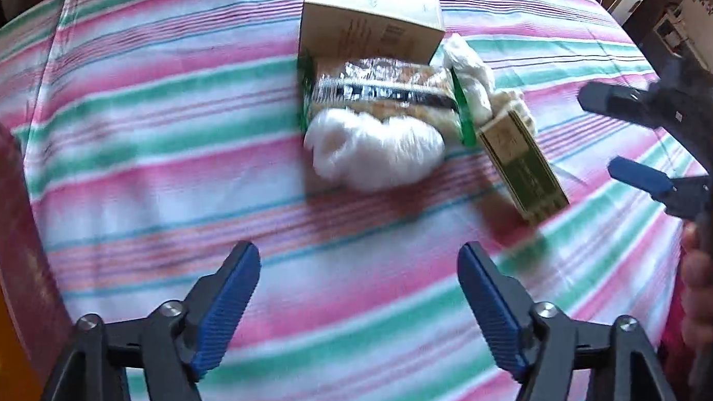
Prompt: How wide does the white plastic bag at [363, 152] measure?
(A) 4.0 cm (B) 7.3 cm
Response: (A) 4.0 cm

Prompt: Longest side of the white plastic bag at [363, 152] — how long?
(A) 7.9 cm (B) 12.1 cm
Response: (A) 7.9 cm

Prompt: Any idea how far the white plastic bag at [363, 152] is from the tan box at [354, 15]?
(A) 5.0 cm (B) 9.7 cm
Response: (B) 9.7 cm

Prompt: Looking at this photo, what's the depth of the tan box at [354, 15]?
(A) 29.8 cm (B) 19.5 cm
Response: (B) 19.5 cm

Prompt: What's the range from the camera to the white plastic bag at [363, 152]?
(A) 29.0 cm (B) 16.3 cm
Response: (B) 16.3 cm

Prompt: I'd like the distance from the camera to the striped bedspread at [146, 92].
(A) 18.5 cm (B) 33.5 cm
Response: (A) 18.5 cm

